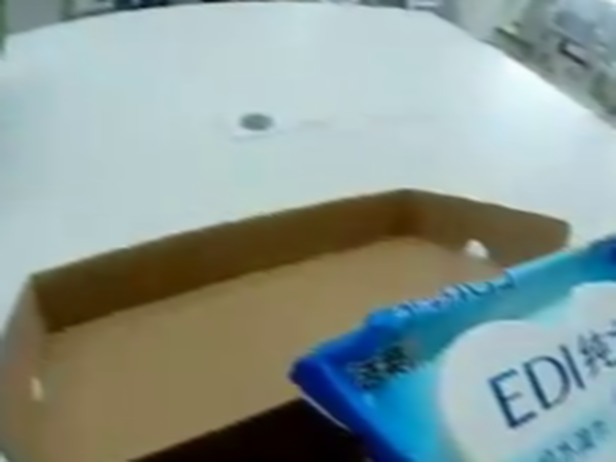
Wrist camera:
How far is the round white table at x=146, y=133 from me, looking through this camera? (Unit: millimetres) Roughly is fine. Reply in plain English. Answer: Roughly 489 mm.
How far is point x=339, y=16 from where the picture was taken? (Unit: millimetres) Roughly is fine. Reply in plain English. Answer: Looks like 955 mm.
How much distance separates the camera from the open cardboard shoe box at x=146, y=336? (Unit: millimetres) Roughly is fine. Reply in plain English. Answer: Its depth is about 247 mm.
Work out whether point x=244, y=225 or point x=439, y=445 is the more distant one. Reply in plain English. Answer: I think point x=244, y=225.
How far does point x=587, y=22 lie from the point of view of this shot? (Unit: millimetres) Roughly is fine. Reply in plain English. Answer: Around 3648 mm.
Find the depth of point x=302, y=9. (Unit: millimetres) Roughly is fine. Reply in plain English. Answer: About 966 mm.
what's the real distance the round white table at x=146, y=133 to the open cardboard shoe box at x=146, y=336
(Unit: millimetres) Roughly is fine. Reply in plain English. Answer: Close to 309 mm.
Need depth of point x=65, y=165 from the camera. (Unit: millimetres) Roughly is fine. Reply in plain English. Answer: Looks like 433 mm.
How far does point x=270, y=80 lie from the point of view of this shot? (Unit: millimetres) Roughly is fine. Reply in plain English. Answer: 623 mm, roughly.
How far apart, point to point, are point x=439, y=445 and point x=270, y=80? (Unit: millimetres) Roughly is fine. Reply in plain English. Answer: Estimated: 588 mm.
